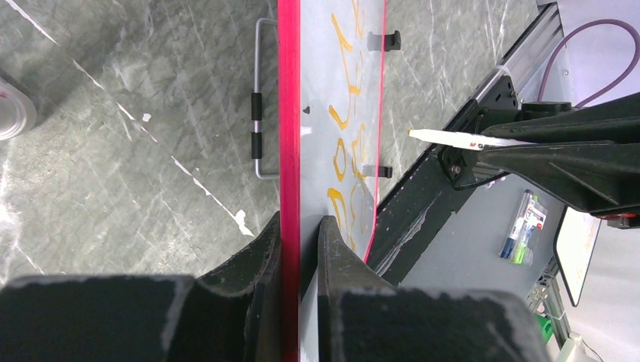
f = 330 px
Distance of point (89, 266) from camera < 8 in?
nope
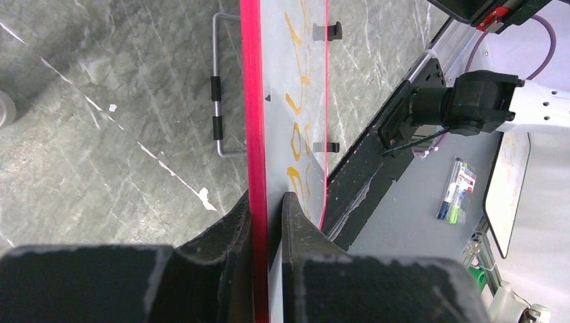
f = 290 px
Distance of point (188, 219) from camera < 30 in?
yep
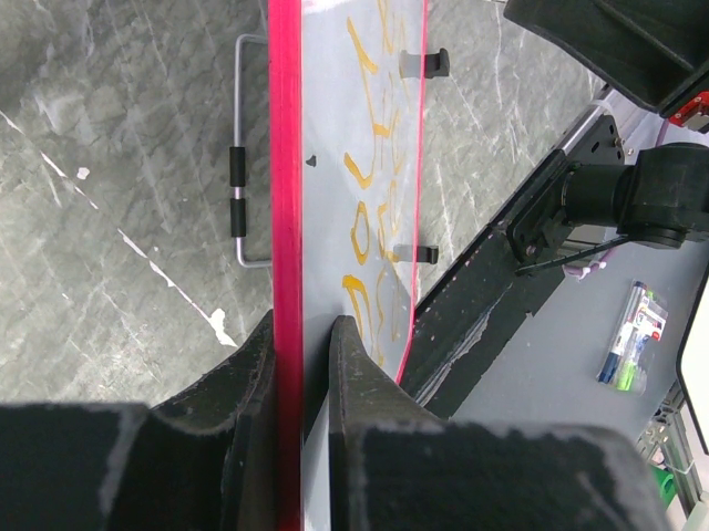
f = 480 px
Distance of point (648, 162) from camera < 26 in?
yep
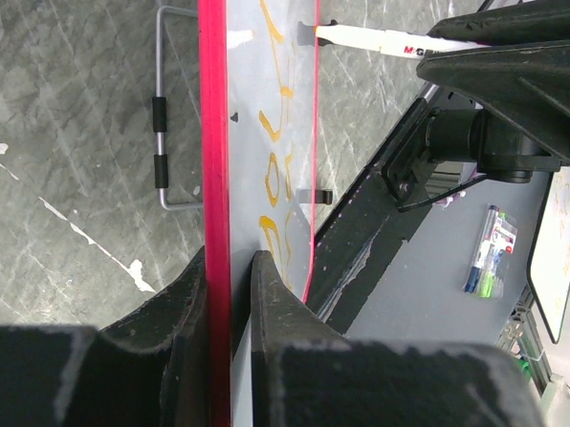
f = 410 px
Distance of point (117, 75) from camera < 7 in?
nope
